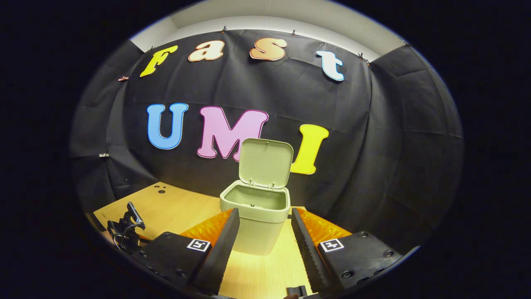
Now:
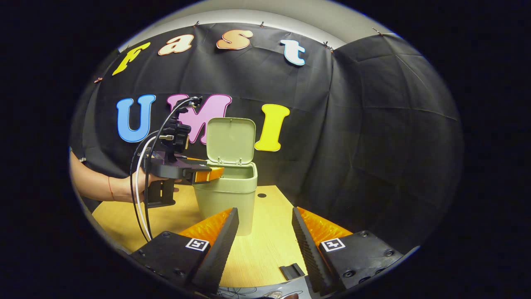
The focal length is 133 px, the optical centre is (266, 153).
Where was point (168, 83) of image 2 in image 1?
[201, 93]
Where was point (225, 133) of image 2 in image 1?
[260, 155]
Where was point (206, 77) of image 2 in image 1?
[241, 90]
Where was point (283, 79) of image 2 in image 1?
[323, 96]
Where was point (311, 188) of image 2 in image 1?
[340, 213]
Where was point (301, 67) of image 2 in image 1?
[340, 83]
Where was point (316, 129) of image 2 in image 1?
[354, 152]
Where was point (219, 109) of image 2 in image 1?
[255, 126]
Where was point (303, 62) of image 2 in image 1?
[342, 77]
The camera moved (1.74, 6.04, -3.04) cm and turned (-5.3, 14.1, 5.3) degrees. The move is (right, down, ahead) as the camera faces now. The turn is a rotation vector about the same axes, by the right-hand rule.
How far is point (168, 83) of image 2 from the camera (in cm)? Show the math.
In image 1: (201, 93)
Lens distortion: too large to triangulate
Estimated depth ≈ 46.0 cm
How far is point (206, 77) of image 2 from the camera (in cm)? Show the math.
In image 1: (241, 90)
Lens distortion: too large to triangulate
Estimated depth ≈ 52.7 cm
